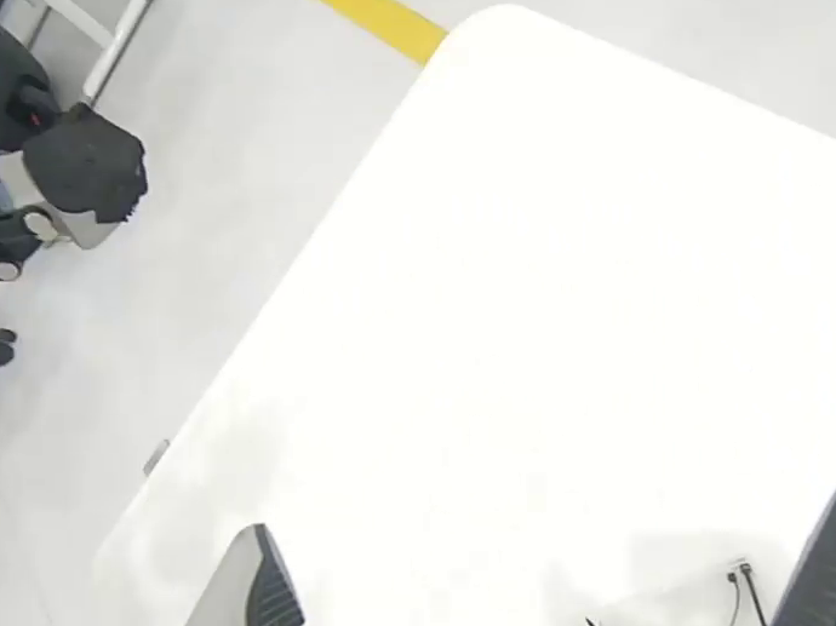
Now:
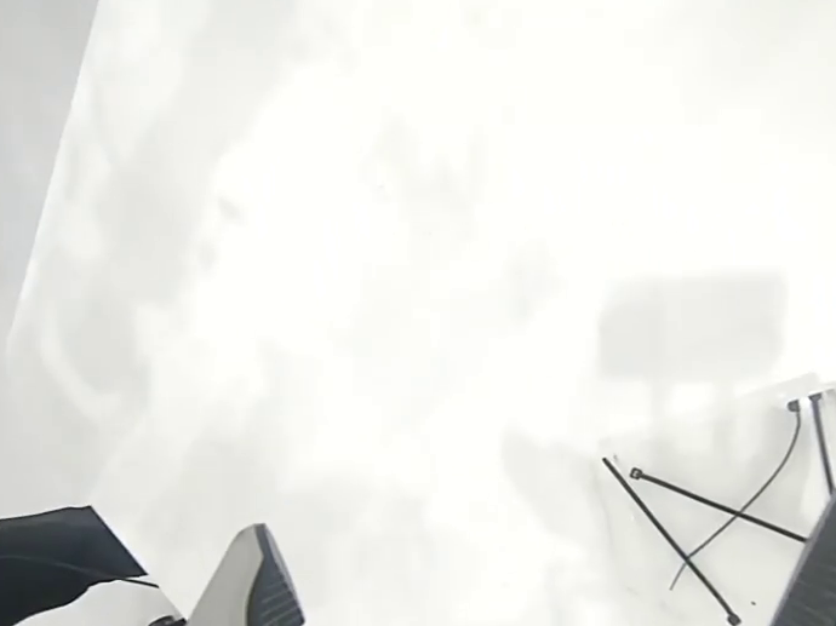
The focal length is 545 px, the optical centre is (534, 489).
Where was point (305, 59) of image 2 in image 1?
[383, 358]
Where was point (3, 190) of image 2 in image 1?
[101, 439]
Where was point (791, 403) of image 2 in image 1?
[730, 575]
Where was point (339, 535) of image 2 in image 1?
out of view
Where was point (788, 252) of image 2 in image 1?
[711, 469]
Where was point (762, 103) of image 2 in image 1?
[680, 382]
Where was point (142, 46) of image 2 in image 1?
[274, 350]
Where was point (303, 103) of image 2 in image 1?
[378, 381]
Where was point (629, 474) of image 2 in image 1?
out of view
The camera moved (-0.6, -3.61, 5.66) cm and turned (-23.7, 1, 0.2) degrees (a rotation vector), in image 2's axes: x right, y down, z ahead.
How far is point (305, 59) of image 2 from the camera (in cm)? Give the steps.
Match in image 1: (383, 358)
Lens distortion: small
With the camera's turn undone = (383, 358) rotated by (23.7, -1, -0.2) degrees = (337, 74)
Shift in x = 337 - 305 = 32 px
Pixels from centre = 337 - 534 = -197 px
Depth = (focal length * move right - pixels from centre * move ahead) / shift = (545 * (-0.6) - (-197) * 5.66) / 32 = (-327 - (-1115.02)) / 32 = 788.02 / 32 = 24.6 cm
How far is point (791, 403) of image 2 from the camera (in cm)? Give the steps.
Match in image 1: (730, 575)
Lens distortion: small
With the camera's turn undone = (730, 575) rotated by (23.7, -1, -0.2) degrees = (723, 345)
Shift in x = 723 - 791 = -68 px
Pixels from centre = 723 - 534 = 189 px
Depth = (focal length * move right - pixels from centre * move ahead) / shift = (545 * (-0.6) - 189 * 5.66) / (-68) = (-327 - 1069.74) / (-68) = -1396.74 / (-68) = 20.5 cm
